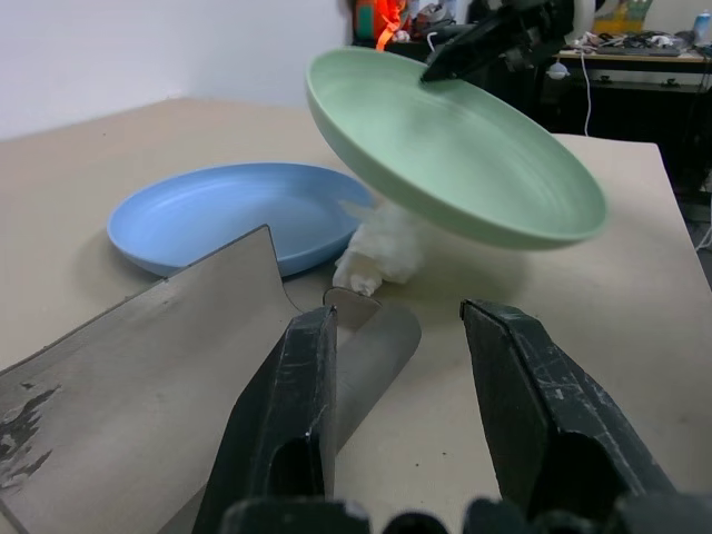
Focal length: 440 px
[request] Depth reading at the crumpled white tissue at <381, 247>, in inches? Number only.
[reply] 10.5
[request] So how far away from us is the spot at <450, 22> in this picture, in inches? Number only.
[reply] 41.0
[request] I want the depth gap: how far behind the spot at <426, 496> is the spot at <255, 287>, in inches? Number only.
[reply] 2.4
